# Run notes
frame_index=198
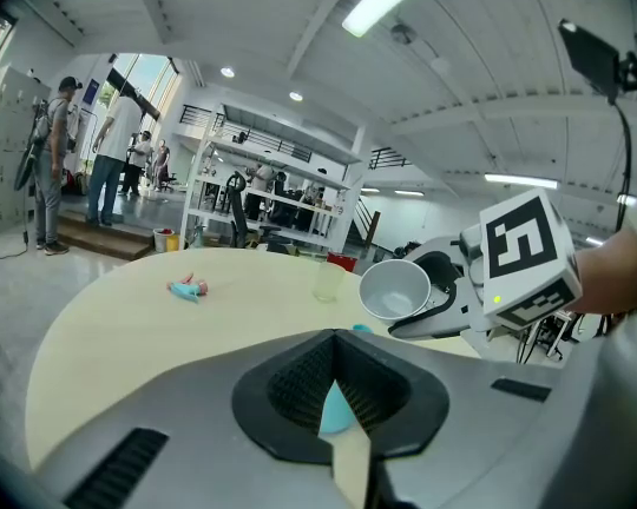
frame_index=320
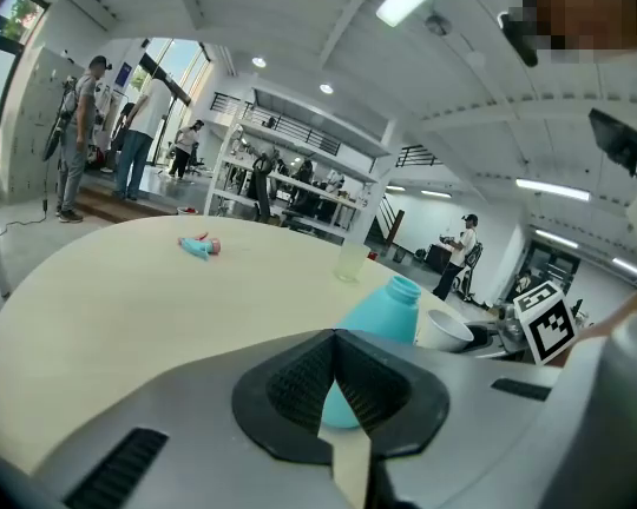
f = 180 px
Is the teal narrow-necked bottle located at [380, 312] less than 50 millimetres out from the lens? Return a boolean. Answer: false
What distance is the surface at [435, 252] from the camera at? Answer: 4556 millimetres
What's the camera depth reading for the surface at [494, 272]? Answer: 3261 millimetres
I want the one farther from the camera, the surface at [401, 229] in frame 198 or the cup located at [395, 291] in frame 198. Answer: the surface at [401, 229] in frame 198
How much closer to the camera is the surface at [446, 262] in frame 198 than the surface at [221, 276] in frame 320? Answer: 120 millimetres
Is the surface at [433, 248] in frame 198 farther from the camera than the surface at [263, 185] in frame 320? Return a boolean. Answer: false
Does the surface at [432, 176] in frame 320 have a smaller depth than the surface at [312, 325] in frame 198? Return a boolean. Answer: false
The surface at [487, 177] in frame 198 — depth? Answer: 2089 millimetres
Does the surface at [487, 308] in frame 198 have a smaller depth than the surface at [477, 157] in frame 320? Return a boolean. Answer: true
